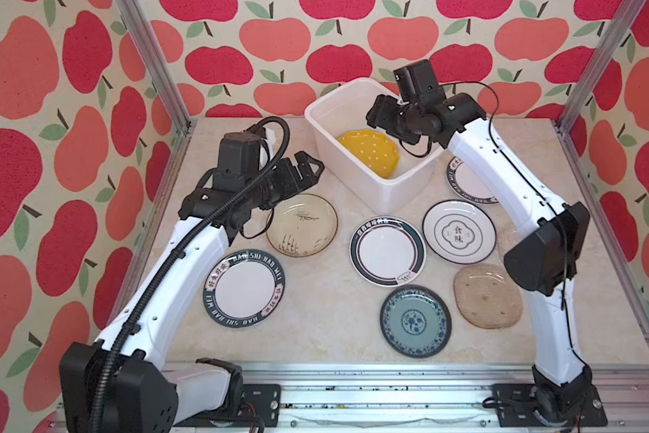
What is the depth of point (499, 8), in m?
1.002
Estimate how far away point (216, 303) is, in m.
0.874
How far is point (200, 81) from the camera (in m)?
1.162
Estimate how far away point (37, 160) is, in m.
0.699
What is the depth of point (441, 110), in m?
0.617
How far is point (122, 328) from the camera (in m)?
0.419
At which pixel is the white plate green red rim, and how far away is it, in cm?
(386, 251), 95.4 cm
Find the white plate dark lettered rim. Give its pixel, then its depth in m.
(243, 289), 0.892 m
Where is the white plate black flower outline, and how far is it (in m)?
(461, 232), 0.986 m
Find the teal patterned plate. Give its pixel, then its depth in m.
(416, 321), 0.853 m
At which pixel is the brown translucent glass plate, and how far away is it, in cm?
(485, 296), 89.0 cm
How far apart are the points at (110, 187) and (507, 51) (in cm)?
105.2
